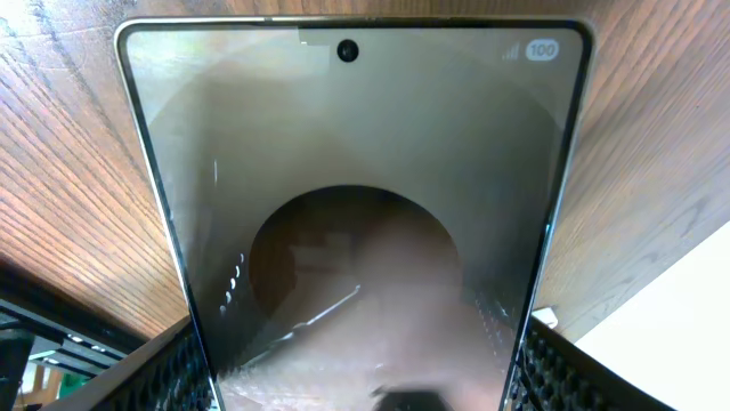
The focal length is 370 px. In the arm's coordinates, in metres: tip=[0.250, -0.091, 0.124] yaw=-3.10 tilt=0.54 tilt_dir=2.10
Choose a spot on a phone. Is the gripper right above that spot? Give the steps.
Phone: at (356, 140)
Going straight down, the gripper lands at: (364, 337)
Gap right in the picture ≈ 0.003 m
Gap up in the picture ≈ 0.050 m
Picture right, in the arm's axes = (cos(yaw), sin(yaw)) = (cos(-3.10), sin(-3.10)) = (-0.999, -0.042)
Picture up, in the arm's axes = (-sin(yaw), cos(yaw)) = (0.042, -0.999)
Move = gap right × picture right + gap up × picture up = 0.003 × (-0.999, -0.042) + 0.050 × (0.042, -0.999) = (-0.001, -0.050) m
New position = tip + move = (0.250, -0.091) + (-0.001, -0.050) = (0.249, -0.141) m
Length of the move = √((-0.001)² + (-0.050)²) = 0.050 m
Lined up (within 0.02 m)? 0.050 ≥ 0.02, so no
